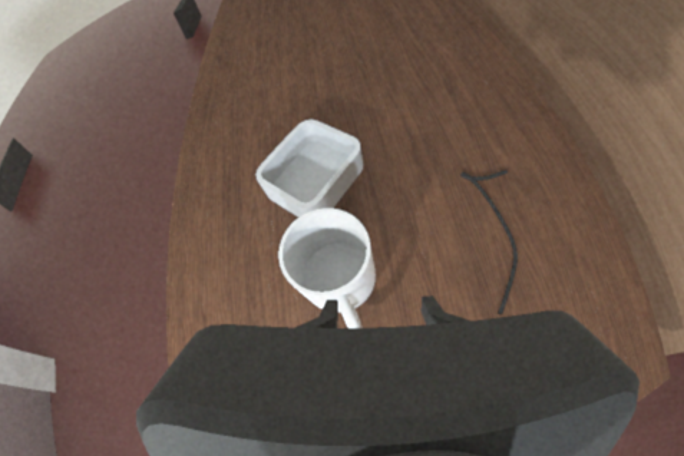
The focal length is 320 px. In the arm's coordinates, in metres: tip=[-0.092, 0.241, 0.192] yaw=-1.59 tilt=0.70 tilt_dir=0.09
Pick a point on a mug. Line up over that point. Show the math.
Mug: pixel (329, 260)
Spot straight below the gripper: (387, 337)
Error right in the image ≈ -0.063 m
Error up in the image ≈ 0.090 m
Image right, in the arm's axes = (cos(yaw), sin(yaw)) = (cos(-1.59), sin(-1.59)) = (-0.019, -1.000)
Image up, in the arm's axes = (-sin(yaw), cos(yaw)) = (1.000, -0.019)
Move = error right × image right + error up × image up = -0.063 × (-0.019, -1.000) + 0.090 × (1.000, -0.019) = (0.091, 0.061) m
Goal = tip + move = (-0.092, 0.241) + (0.091, 0.061) = (-0.001, 0.302) m
Distance to move = √(0.091² + 0.061²) = 0.110 m
Lined up before moving (within 0.02 m)? 0.110 ≥ 0.02, so no
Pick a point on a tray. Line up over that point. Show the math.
Tray: pixel (311, 168)
Spot straight below the gripper: (387, 337)
Error right in the image ≈ -0.090 m
Error up in the image ≈ 0.221 m
Image right, in the arm's axes = (cos(yaw), sin(yaw)) = (cos(-1.59), sin(-1.59)) = (-0.019, -1.000)
Image up, in the arm's axes = (-sin(yaw), cos(yaw)) = (1.000, -0.019)
Move = error right × image right + error up × image up = -0.090 × (-0.019, -1.000) + 0.221 × (1.000, -0.019) = (0.223, 0.086) m
Goal = tip + move = (-0.092, 0.241) + (0.223, 0.086) = (0.131, 0.327) m
Distance to move = √(0.223² + 0.086²) = 0.239 m
Lined up before moving (within 0.02 m)? 0.239 ≥ 0.02, so no
